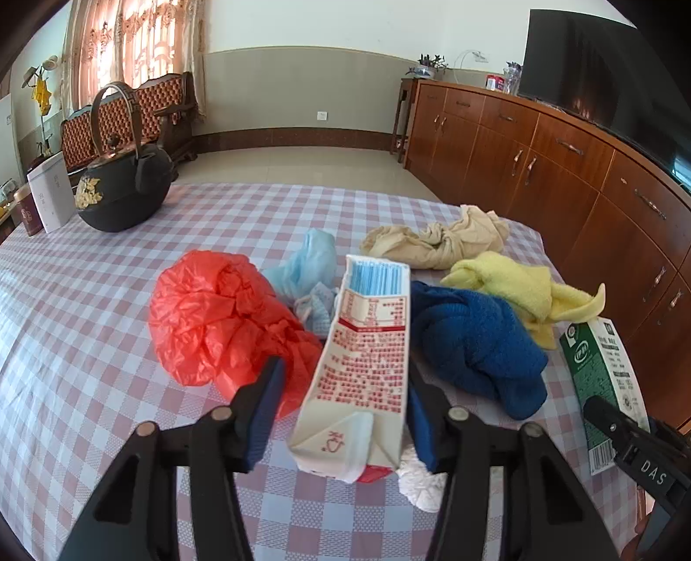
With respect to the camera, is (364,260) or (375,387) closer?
(375,387)

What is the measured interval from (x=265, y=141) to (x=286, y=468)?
252.5cm

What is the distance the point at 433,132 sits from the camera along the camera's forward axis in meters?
1.489

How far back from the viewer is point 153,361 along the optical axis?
5.28 inches

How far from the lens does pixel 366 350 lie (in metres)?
0.103

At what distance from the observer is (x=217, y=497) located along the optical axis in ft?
0.131

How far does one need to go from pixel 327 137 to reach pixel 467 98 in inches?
55.94

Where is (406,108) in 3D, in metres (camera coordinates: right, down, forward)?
(0.525, -1.473, 1.886)

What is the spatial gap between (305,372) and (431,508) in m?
0.090

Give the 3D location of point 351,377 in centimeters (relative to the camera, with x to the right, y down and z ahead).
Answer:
(0.2, 3.5, 9.3)

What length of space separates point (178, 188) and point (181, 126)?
6.360ft

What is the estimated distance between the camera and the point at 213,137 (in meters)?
1.960

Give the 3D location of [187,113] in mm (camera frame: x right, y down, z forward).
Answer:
(-1284, -1412, 1597)

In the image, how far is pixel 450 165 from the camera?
138.8 centimetres

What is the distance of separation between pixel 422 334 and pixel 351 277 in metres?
0.054

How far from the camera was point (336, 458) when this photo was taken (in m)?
0.069

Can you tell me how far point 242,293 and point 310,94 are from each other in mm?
2425

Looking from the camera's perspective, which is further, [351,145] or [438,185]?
[351,145]

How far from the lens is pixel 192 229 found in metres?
0.250

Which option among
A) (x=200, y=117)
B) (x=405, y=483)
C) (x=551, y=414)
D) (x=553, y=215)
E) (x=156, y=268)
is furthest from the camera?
(x=200, y=117)

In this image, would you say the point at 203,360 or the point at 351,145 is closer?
the point at 203,360

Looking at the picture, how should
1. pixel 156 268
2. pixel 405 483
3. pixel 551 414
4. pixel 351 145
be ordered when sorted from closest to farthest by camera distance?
1. pixel 405 483
2. pixel 551 414
3. pixel 156 268
4. pixel 351 145

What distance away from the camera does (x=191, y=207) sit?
29.0 centimetres
